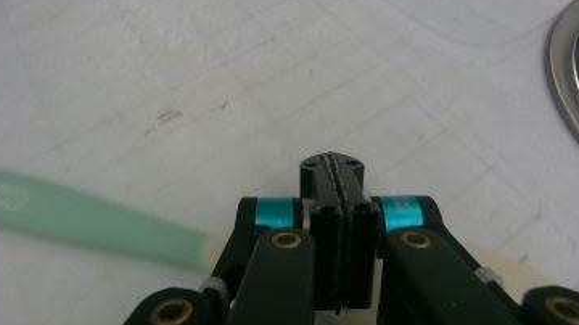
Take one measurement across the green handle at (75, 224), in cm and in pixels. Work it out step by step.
True size: about 1.6 cm
Edge pixels: (71, 242), (83, 194)
Size in pixels = sqrt((83 - 71)^2 + (242 - 194)^2) = 49 px
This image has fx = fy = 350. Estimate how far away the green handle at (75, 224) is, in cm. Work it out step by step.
Depth = focal length * true size / size in pixels = 350 * 1.6 / 49 = 11.4 cm
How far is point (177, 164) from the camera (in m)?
0.122
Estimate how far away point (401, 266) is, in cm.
6.2
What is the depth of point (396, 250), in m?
0.065
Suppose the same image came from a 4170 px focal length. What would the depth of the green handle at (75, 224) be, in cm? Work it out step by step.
Depth = focal length * true size / size in pixels = 4170 * 1.6 / 49 = 136.2 cm
